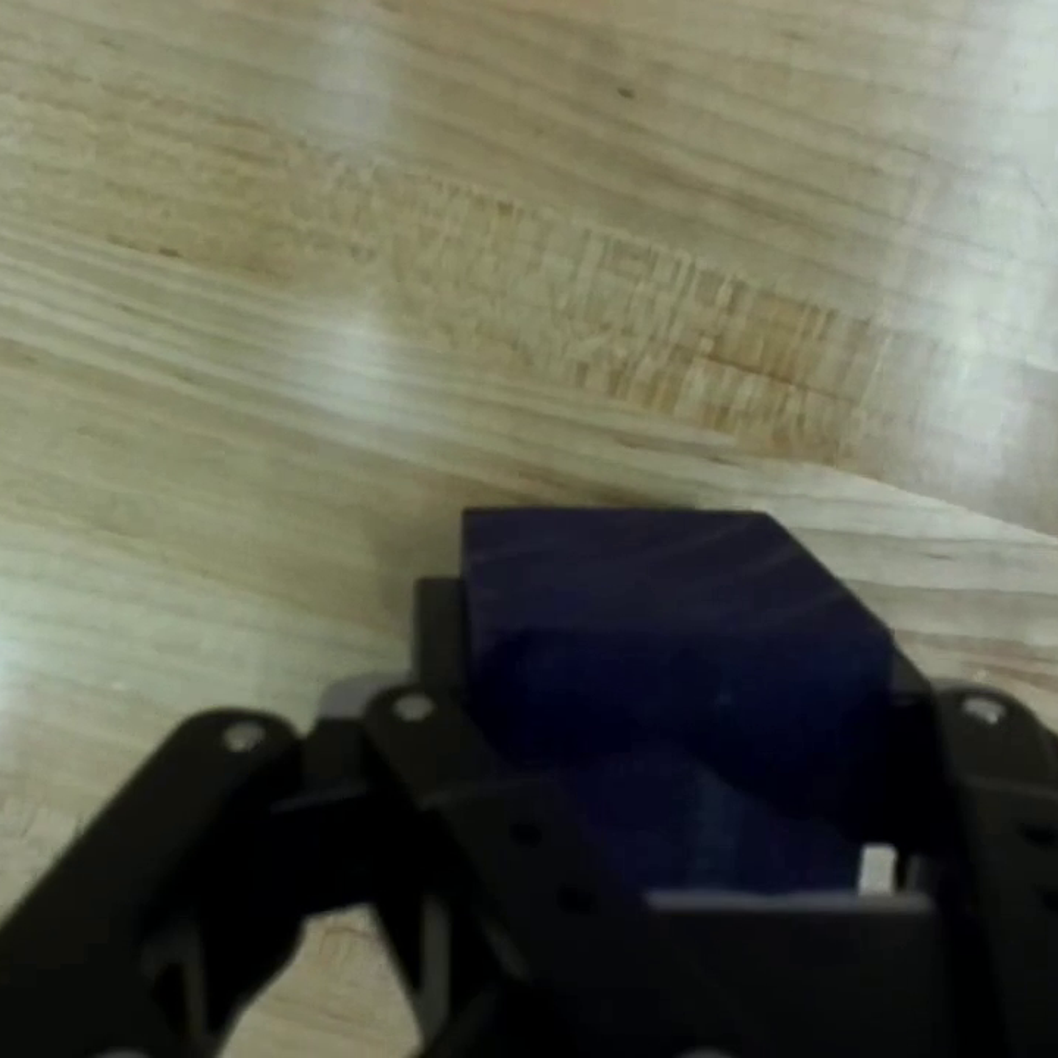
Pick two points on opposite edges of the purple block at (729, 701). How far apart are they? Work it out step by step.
Real size ≈ 5.4 cm
Opposite edges: (468, 694), (897, 706)
Apparent size = √((897 − 468)² + (706 − 694)²) = 429 px
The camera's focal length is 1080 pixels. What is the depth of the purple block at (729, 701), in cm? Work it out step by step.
Distance = focal length × real size / apparent size = 1080 × 5.4 / 429 = 13.6 cm
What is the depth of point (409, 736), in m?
0.117
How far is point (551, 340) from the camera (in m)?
0.179
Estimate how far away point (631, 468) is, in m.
0.185
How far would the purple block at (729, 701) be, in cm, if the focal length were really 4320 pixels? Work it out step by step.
Distance = focal length × real size / apparent size = 4320 × 5.4 / 429 = 54.4 cm
